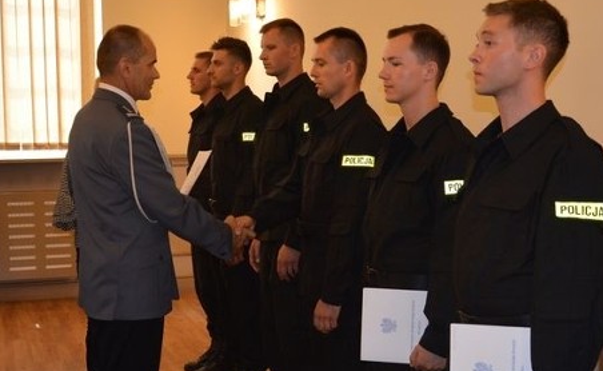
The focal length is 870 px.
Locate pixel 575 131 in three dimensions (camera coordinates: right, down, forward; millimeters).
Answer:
(720, -141, 2303)

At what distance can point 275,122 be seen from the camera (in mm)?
4236

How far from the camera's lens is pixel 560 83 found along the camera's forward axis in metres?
3.16

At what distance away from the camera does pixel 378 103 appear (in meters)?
4.66

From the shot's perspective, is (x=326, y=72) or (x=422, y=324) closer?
(x=422, y=324)

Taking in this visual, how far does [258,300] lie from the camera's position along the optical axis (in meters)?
4.58

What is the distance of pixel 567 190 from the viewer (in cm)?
222

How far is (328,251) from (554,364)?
1296 millimetres

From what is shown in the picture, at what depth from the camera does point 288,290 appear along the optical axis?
3.80 meters

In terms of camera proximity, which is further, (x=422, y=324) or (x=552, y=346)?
(x=422, y=324)

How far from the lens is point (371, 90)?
475 cm

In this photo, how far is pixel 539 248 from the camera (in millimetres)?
2206

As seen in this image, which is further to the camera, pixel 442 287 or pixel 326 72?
pixel 326 72

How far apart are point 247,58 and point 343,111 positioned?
146cm

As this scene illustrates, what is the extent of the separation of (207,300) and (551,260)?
10.6 feet

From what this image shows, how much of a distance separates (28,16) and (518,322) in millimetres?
5856

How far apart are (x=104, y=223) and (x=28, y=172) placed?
4.33 metres

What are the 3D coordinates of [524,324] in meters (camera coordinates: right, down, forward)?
(0.58, 0.36, 2.26)

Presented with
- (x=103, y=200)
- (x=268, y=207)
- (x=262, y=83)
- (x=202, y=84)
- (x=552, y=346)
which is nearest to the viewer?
(x=552, y=346)

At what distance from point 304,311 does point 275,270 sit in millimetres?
394

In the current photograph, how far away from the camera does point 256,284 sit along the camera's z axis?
4634mm

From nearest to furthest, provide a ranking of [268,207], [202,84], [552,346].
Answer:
[552,346]
[268,207]
[202,84]

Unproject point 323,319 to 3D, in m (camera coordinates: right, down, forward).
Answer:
(0.08, 0.50, 3.24)
